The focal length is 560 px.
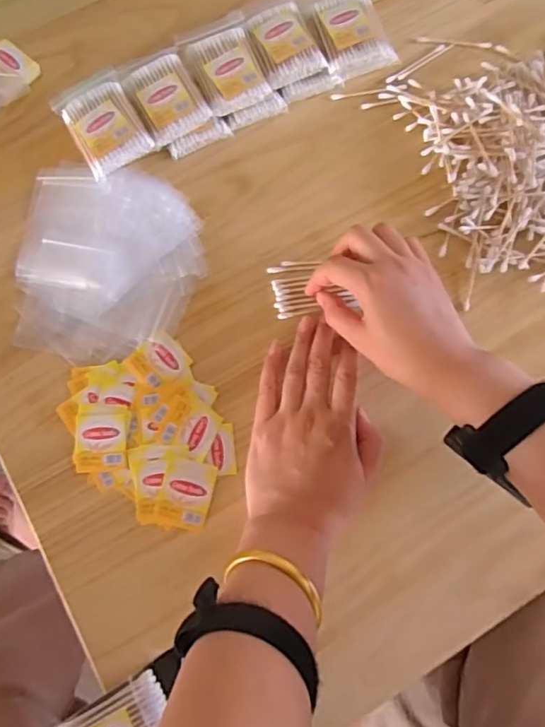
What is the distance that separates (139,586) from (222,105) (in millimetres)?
395

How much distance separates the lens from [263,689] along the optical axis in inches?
11.03

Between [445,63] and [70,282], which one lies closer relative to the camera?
[70,282]

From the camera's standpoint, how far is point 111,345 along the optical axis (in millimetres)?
450

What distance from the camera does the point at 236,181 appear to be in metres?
0.483

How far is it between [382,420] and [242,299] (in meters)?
0.150

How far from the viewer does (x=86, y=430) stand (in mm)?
440

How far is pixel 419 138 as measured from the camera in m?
0.497

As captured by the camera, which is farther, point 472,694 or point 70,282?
point 472,694

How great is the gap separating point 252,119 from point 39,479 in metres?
0.356

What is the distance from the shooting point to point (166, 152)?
473mm

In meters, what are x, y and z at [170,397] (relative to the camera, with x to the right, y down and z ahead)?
(-0.084, 0.026, 0.449)

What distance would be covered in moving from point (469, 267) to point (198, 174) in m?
0.250

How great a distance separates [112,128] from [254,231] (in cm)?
15.0

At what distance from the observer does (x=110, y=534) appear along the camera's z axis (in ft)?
1.429

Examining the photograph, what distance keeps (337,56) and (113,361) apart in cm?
33.3

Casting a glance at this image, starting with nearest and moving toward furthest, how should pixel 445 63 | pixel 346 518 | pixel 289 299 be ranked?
pixel 346 518 < pixel 289 299 < pixel 445 63

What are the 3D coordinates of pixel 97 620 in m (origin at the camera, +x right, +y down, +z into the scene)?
(-0.131, 0.187, 0.429)

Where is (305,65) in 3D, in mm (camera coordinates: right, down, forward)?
(29, -266, 469)

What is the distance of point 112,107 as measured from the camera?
0.444 meters

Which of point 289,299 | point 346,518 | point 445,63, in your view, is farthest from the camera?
point 445,63

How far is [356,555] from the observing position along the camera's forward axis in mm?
449
